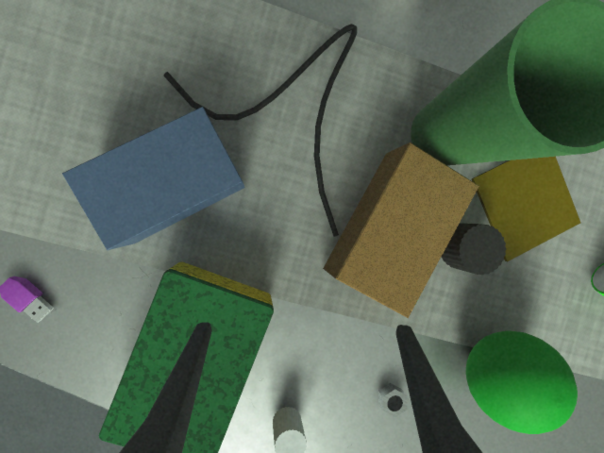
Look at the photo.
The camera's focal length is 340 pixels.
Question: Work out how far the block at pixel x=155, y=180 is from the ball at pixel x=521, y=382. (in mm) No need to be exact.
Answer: Looks like 256 millimeters.

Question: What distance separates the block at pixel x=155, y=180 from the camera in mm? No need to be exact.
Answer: 195 millimeters or so.

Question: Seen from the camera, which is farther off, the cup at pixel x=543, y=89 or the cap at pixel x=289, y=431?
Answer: My answer is the cap.

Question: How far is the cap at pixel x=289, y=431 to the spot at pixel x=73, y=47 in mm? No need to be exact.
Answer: Roughly 295 millimeters.

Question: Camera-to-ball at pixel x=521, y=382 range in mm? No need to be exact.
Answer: 218 millimeters, roughly.

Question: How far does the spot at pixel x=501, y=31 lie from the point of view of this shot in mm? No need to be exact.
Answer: Its depth is about 273 millimeters.

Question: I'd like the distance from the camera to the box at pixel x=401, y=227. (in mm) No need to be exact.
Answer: About 220 millimeters.

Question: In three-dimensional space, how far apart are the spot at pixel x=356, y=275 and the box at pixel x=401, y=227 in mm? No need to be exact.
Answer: Estimated: 42 millimeters.

